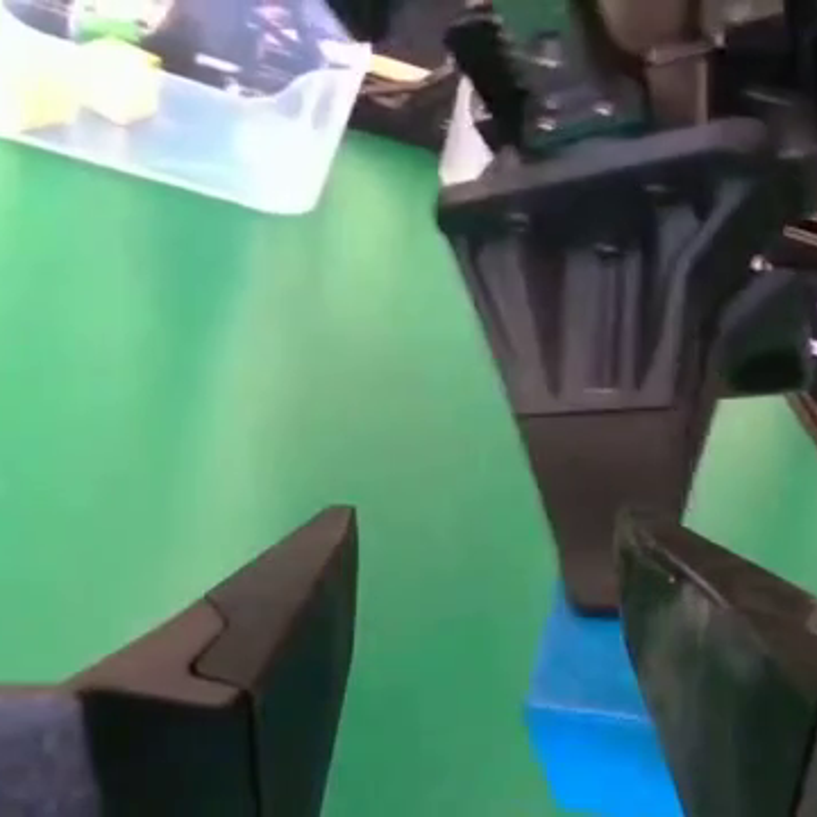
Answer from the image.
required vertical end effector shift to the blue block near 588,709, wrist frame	23 mm down
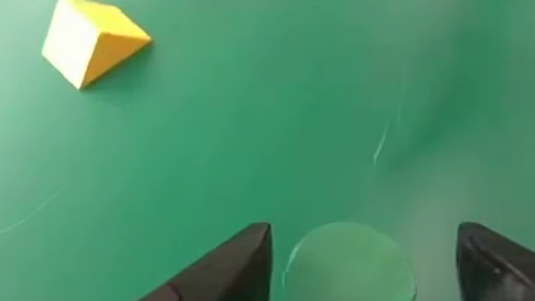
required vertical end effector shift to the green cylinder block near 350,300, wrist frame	9 mm down
